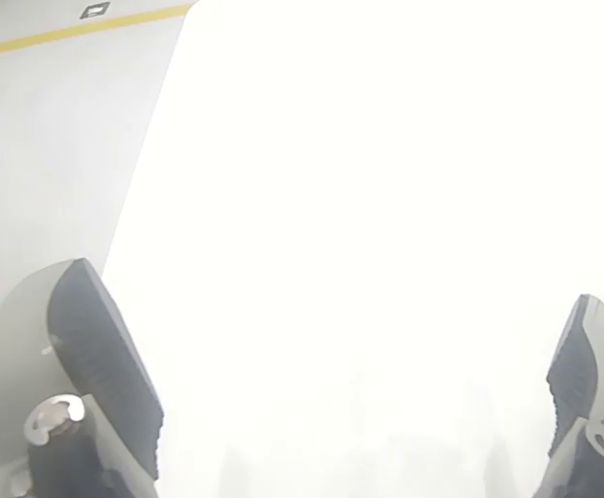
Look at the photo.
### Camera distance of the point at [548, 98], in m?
Relative to the camera, the point at [548, 98] sits at a depth of 0.313 m.

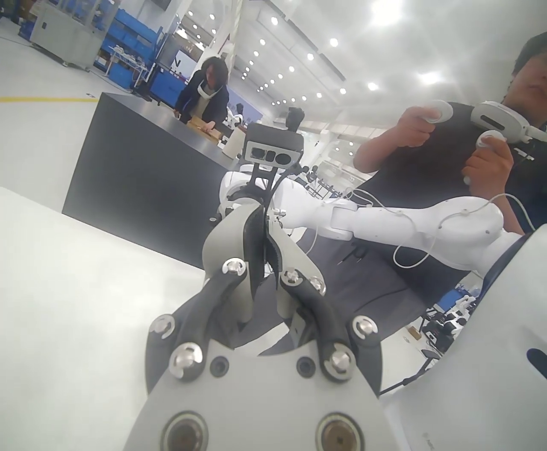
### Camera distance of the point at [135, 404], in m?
Relative to the camera, the point at [135, 404] sits at a depth of 0.289 m.

